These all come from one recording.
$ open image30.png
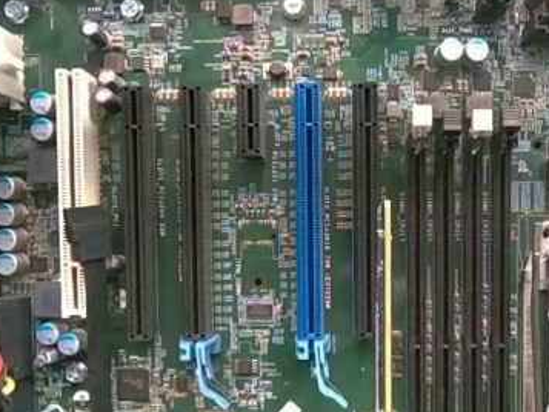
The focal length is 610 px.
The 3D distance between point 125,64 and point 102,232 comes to sixty-four millimetres.
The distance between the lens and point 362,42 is two hundred twenty-five millimetres.
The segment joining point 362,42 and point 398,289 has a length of ninety-one millimetres.
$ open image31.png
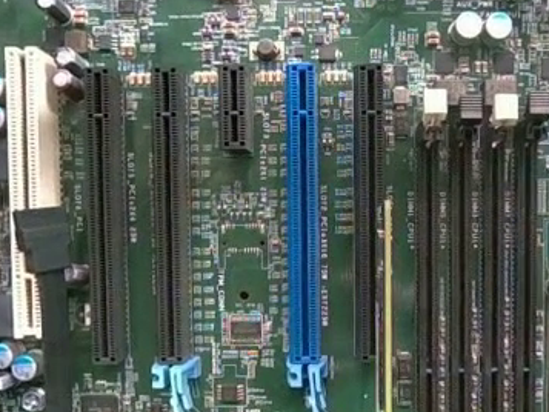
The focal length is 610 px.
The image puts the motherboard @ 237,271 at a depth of one hundred ninety-five millimetres.
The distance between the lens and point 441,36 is one hundred ninety-one millimetres.
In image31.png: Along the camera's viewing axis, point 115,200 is one hundred ninety-five millimetres out.
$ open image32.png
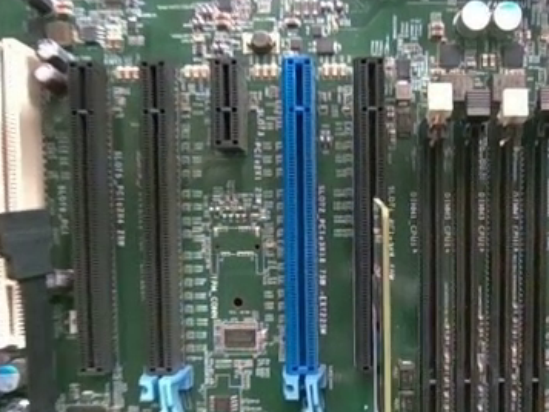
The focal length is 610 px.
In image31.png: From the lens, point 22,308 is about one hundred eighty-seven millimetres away.
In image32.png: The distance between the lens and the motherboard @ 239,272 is one hundred eighty-five millimetres.
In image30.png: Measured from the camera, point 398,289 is two hundred eighteen millimetres away.
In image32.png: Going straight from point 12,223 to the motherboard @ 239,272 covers sixty-two millimetres.
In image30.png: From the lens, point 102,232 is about two hundred thirteen millimetres away.
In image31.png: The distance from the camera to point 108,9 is two hundred three millimetres.
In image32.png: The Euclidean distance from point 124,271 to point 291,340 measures fifty-six millimetres.
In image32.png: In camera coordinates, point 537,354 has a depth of one hundred seventy-one millimetres.
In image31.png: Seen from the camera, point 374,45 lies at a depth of one hundred ninety-four millimetres.
